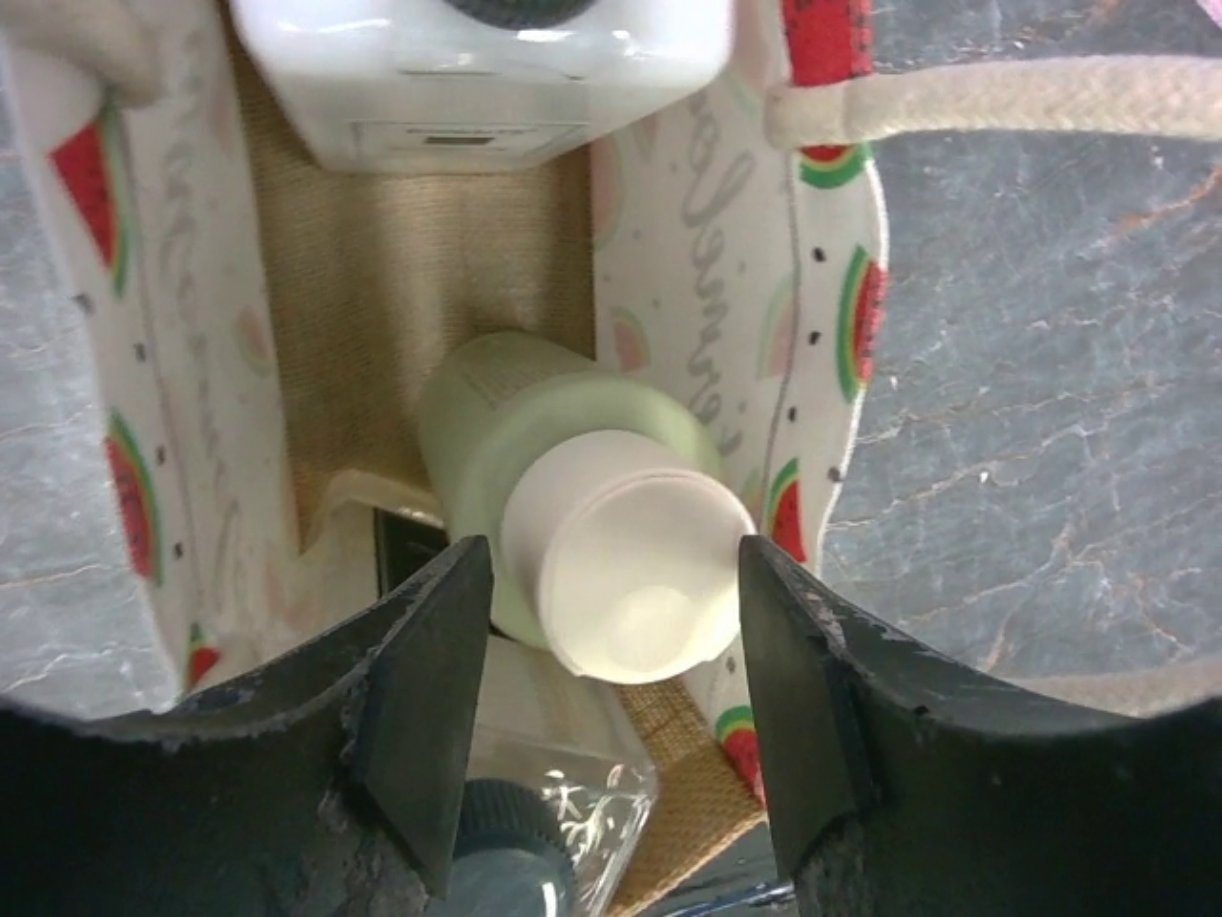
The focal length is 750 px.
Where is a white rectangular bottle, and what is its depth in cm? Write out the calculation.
Pixel: (497, 77)
Opposite edges: (270, 86), (703, 86)
Apparent span = 703 - 270 = 433 px
Real span ≈ 6.8 cm
Depth = focal length * real span / apparent span = 750 * 6.8 / 433 = 11.8 cm
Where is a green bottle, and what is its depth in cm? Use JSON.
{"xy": [545, 411], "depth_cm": 16.9}
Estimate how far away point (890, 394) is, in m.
0.34
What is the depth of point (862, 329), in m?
0.15
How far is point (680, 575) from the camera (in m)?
0.15
